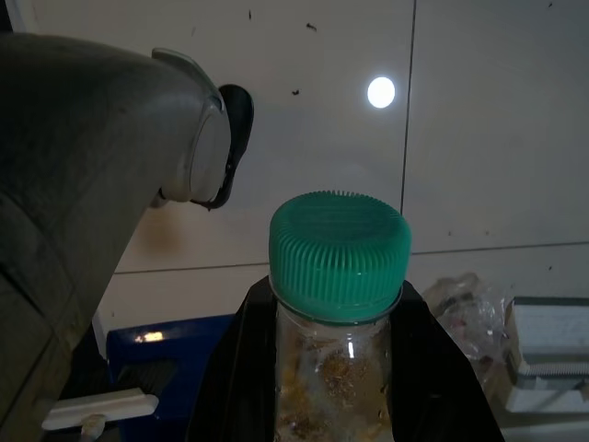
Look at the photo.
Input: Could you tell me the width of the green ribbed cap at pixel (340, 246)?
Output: 2.7 cm
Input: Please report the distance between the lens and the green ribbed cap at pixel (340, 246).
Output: 6.6 cm
